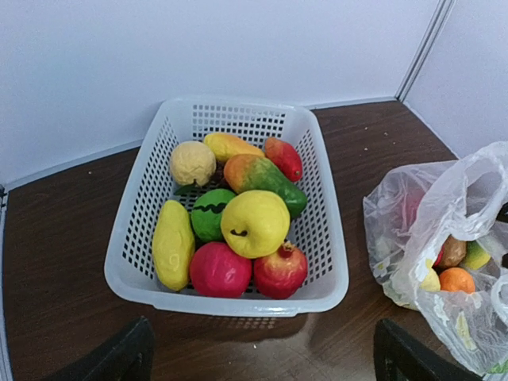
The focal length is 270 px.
**Question:** Would moving the gripper rightward in the image take it from the fruit near [255, 222] toward the orange near [456, 279]?
(A) no
(B) yes
**Answer:** (B) yes

**Question:** If a tool sweeps the orange near [456, 279] leftward in the camera image, does the orange near [456, 279] get closer to the fruit near [255, 222]?
(A) yes
(B) no
**Answer:** (A) yes

